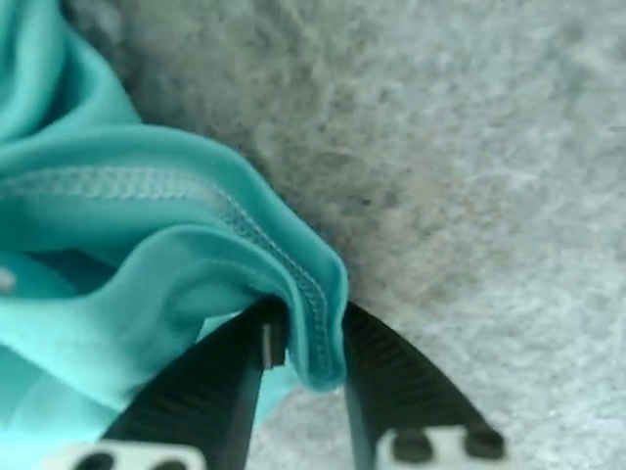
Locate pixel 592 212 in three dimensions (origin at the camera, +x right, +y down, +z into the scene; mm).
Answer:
(70, -6, 110)

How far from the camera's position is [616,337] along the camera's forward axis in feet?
0.44

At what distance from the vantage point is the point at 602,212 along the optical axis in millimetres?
110

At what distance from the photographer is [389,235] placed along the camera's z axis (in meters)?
0.11

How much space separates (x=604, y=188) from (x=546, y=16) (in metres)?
0.04

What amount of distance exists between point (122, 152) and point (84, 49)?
2.0 centimetres

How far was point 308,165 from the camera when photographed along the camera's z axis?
10.0 centimetres

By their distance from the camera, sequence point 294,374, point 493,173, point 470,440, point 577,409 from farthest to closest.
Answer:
point 577,409 → point 294,374 → point 493,173 → point 470,440

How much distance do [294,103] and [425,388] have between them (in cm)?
6.6

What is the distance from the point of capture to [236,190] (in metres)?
0.10

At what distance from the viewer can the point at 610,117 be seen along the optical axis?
98mm

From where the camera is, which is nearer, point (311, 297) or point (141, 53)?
point (141, 53)

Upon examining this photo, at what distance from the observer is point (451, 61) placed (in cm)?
9.0

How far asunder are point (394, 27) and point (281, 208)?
4.4 cm

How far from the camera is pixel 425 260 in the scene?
0.12 metres

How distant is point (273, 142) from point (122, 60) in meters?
0.03

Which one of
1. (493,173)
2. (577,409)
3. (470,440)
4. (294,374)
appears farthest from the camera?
(577,409)

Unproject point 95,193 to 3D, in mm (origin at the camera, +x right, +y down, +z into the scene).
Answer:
(-45, -9, 92)

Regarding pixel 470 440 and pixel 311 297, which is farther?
pixel 311 297

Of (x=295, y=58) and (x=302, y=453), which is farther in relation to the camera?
(x=302, y=453)

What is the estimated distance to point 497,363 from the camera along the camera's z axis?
13.6 cm

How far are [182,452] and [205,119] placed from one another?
0.06 metres

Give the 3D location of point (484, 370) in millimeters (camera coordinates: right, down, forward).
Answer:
(53, 42, 137)
